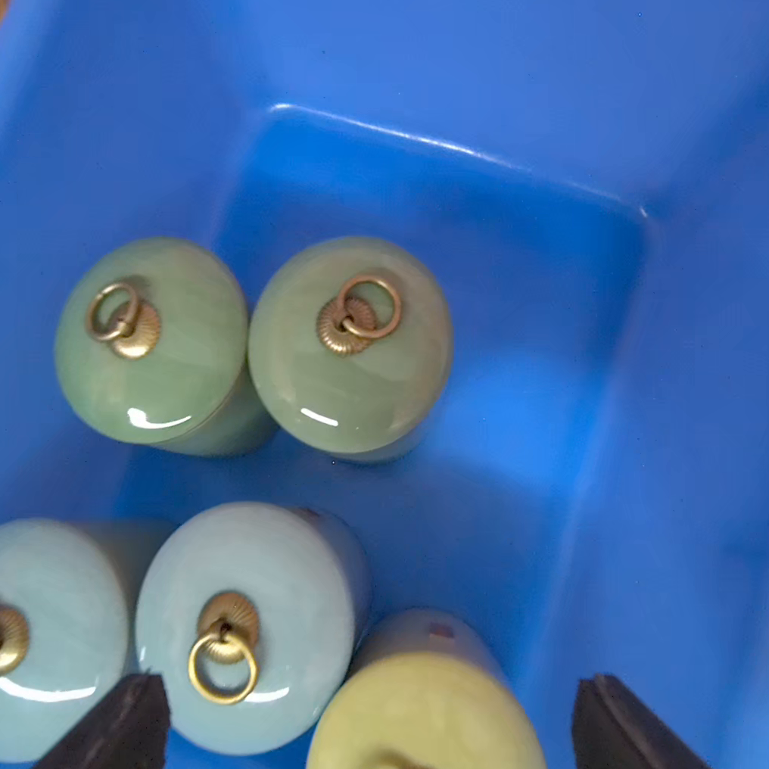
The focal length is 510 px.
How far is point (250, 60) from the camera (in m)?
0.294
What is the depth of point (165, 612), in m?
0.181
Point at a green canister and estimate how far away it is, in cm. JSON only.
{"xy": [154, 317], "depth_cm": 19.7}
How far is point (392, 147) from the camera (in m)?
0.303
